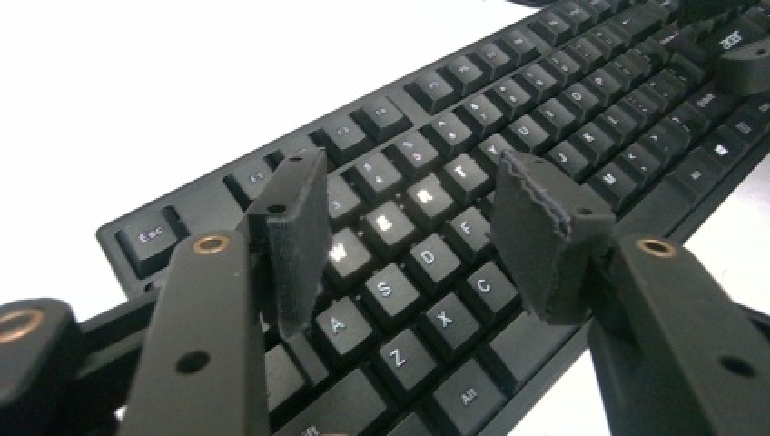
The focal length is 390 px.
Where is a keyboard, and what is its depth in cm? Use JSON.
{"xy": [424, 358], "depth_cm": 11.9}
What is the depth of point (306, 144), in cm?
15.0
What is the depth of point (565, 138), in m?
0.173
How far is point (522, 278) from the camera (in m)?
0.093
